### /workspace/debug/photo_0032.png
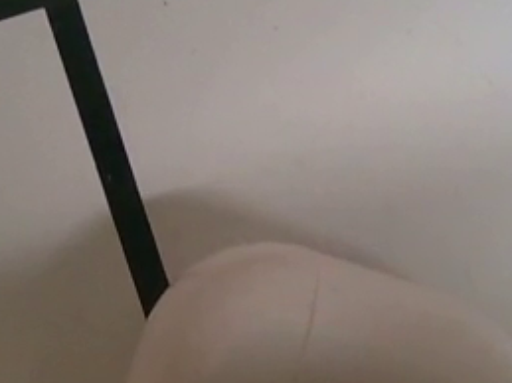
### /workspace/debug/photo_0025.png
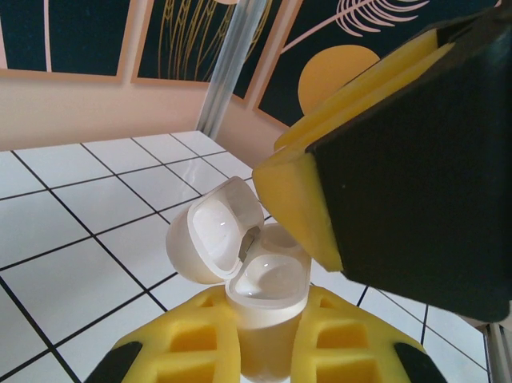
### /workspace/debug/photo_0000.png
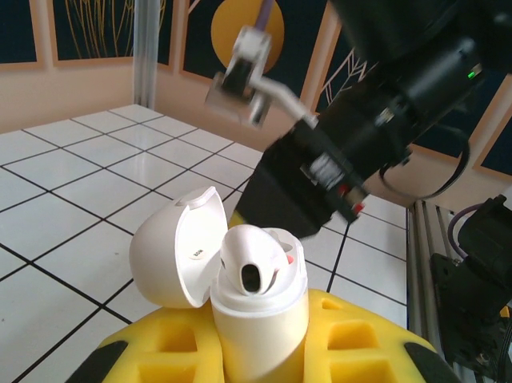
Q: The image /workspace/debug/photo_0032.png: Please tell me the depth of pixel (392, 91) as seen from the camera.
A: 9.5 centimetres
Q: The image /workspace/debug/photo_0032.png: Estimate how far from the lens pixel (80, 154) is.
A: 9.2 centimetres
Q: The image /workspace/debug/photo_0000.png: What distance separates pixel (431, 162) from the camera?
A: 65.9 centimetres
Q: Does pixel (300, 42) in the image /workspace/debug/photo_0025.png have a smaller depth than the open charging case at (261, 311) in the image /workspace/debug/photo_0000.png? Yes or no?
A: No
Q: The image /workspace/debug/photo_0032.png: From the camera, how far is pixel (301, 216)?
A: 9.5 centimetres
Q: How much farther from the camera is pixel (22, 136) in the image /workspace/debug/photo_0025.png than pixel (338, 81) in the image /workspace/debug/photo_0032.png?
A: 36.5 centimetres
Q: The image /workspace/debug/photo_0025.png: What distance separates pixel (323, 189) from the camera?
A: 7.0 centimetres
